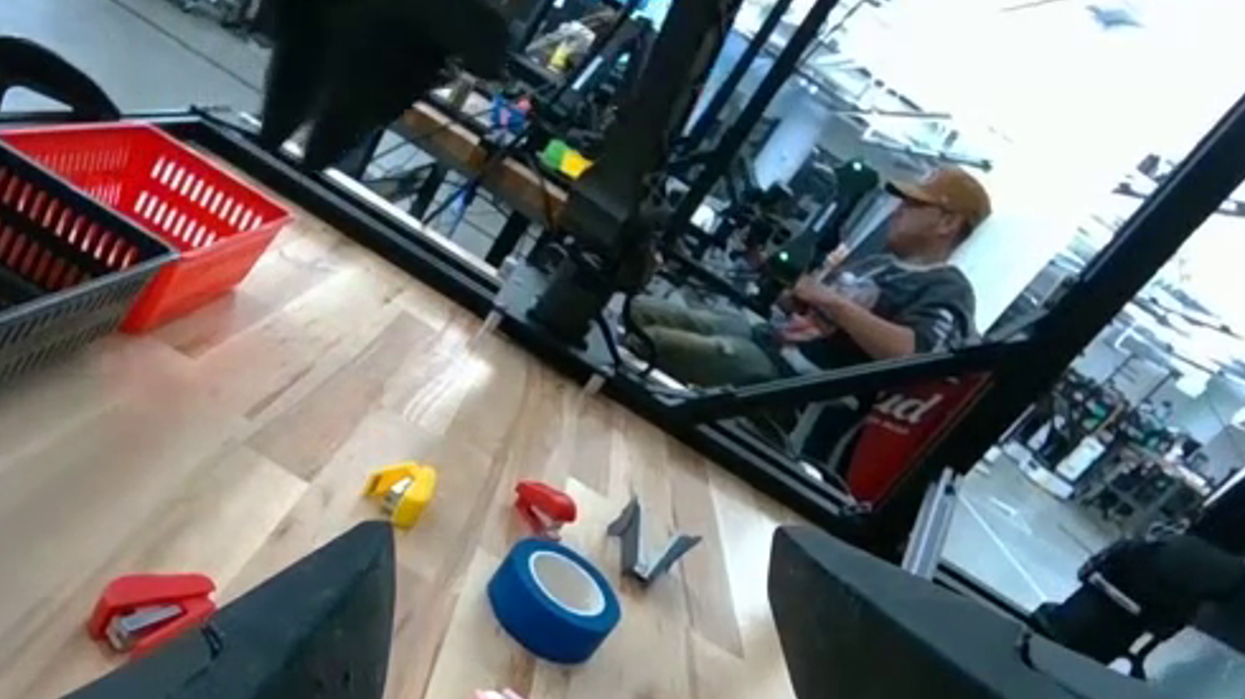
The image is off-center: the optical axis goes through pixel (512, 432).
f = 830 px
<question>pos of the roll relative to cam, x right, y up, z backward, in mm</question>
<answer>(19, -79, -388)</answer>
